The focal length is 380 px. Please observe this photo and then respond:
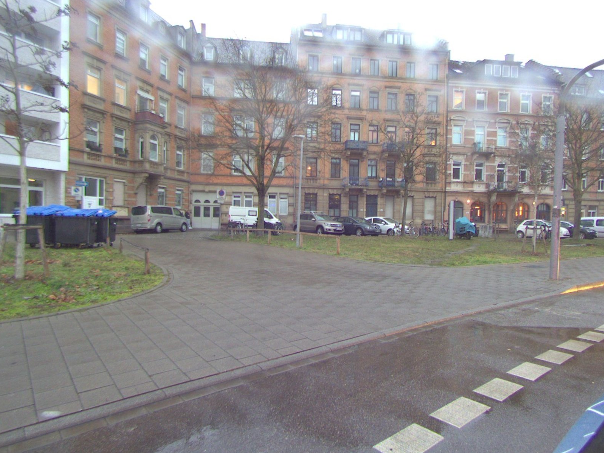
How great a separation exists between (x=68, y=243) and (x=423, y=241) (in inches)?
677

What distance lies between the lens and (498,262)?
1261 centimetres

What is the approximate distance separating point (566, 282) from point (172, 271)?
9.67 m

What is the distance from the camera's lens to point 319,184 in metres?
38.2

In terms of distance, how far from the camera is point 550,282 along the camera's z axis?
9.45 meters

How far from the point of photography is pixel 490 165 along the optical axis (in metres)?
40.7

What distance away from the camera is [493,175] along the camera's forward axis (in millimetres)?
40660

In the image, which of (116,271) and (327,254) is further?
(327,254)

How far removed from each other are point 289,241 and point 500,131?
32605mm

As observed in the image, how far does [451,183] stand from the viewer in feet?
132

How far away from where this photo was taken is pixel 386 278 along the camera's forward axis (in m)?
8.99

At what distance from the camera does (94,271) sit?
29.1 ft

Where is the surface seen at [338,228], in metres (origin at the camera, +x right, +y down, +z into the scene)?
(2.42, 0.14, 24.89)

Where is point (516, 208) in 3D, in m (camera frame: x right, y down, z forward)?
(23.10, -1.85, 40.94)

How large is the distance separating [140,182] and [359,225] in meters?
17.5

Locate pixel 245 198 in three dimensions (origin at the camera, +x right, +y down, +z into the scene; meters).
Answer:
(-5.66, -2.74, 37.60)

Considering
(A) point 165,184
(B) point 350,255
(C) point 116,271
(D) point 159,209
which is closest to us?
(C) point 116,271

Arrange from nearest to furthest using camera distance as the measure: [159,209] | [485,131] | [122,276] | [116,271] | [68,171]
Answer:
[122,276] < [116,271] < [68,171] < [159,209] < [485,131]

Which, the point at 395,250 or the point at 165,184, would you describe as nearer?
the point at 395,250

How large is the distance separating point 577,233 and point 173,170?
3183cm

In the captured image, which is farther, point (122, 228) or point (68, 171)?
point (122, 228)

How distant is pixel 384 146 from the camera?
3892cm

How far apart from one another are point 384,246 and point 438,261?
490cm
